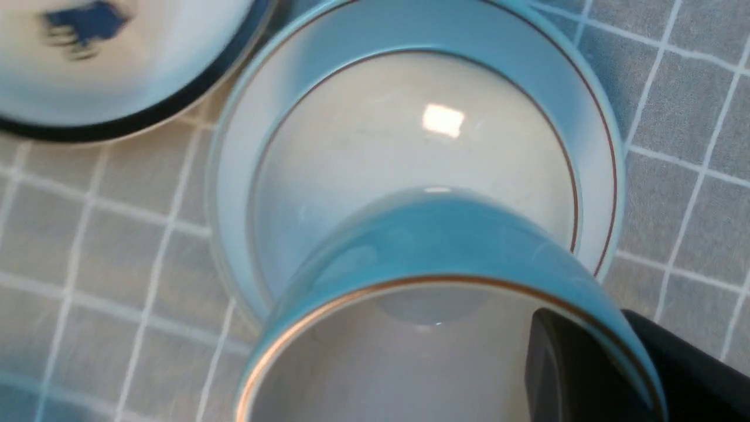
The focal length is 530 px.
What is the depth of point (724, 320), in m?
0.25
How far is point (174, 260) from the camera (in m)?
0.25
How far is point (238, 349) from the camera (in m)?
0.25
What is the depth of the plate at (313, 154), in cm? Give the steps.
True span ≈ 17.7 cm
Edges: (208, 172), (614, 122)
Span in pixels = sqrt((614 - 208)^2 + (172 - 122)^2) = 409 px
Depth = focal length * true span / span in pixels = 530 * 17.7 / 409 = 22.9 cm
